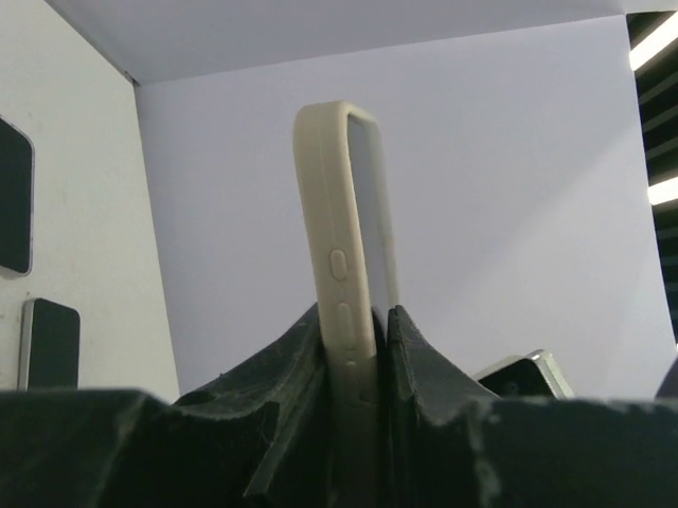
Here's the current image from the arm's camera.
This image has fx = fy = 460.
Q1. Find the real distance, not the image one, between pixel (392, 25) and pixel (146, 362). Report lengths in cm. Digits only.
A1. 66.8

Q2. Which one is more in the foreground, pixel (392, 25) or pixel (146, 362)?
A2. pixel (146, 362)

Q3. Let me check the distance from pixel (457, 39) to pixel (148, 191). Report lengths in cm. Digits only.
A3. 63.6

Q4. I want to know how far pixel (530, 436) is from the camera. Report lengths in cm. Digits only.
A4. 3.1

